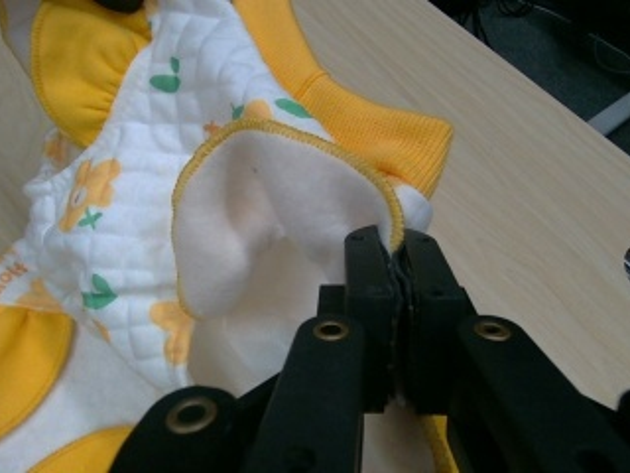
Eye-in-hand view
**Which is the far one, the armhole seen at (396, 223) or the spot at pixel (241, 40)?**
The spot at pixel (241, 40).

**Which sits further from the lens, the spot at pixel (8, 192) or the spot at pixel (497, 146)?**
The spot at pixel (497, 146).

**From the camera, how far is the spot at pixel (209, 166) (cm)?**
11.3 centimeters.

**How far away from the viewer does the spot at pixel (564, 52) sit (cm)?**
145.0 centimeters.

